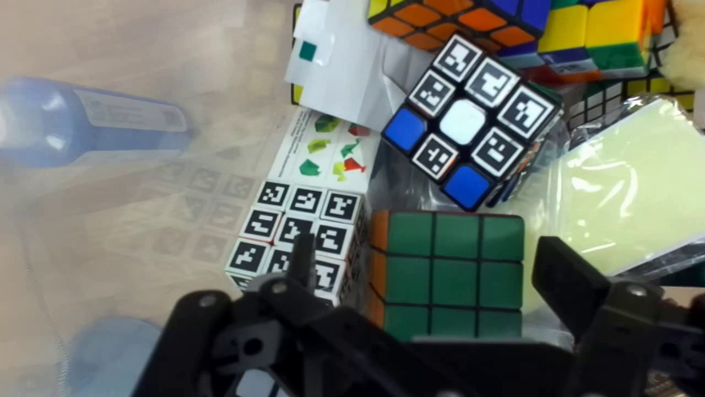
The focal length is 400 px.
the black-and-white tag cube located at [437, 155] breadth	0.016 m
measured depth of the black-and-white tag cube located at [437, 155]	0.172 m
